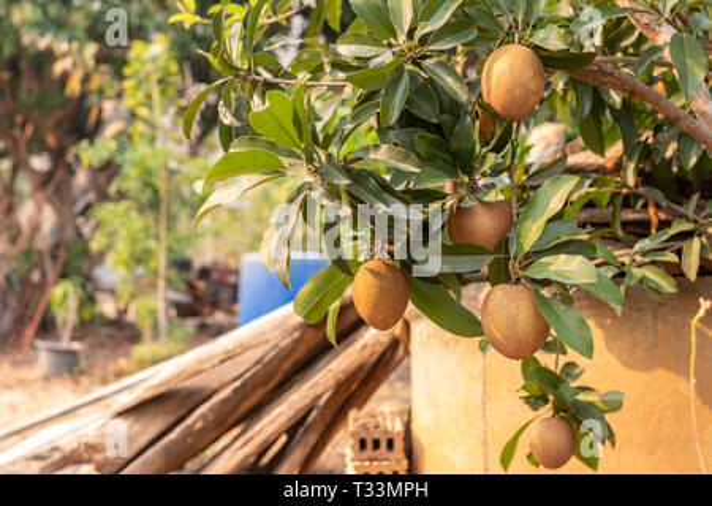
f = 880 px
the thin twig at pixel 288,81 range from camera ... 102.7 centimeters.
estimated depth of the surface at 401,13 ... 92.1 centimeters.
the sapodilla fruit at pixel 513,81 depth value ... 88.1 centimeters.
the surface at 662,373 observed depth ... 146.8 centimeters.
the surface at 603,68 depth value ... 100.7 centimeters.
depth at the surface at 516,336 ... 85.7 centimeters.
